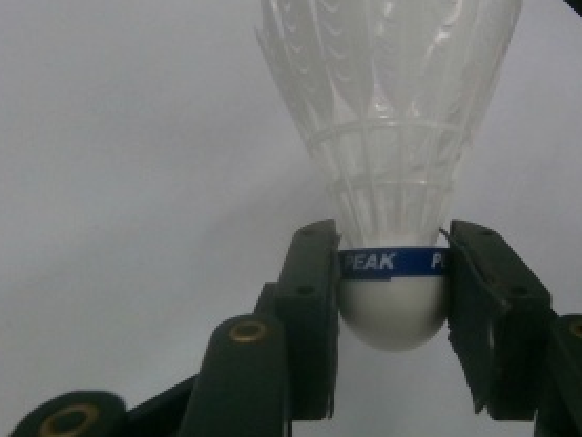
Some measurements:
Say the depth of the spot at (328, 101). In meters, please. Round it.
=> 0.08 meters
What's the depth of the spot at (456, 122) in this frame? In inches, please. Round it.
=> 3 inches
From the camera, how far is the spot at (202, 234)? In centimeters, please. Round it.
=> 16 centimeters
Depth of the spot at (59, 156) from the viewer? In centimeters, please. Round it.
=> 16 centimeters
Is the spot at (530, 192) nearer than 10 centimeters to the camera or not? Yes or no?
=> no
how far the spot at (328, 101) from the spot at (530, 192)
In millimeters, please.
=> 175 millimeters
